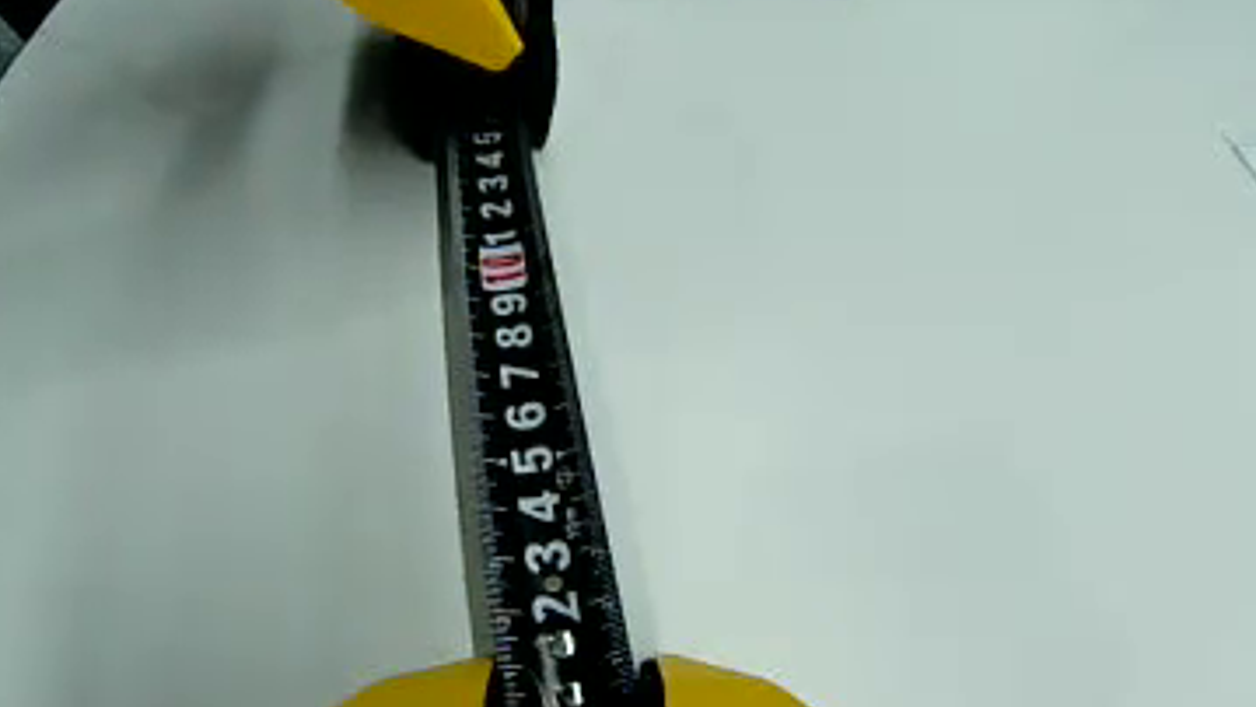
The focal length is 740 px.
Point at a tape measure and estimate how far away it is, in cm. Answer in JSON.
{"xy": [533, 509], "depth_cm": 12.9}
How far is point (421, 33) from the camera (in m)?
0.17
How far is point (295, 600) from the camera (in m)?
0.14
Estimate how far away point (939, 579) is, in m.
0.14
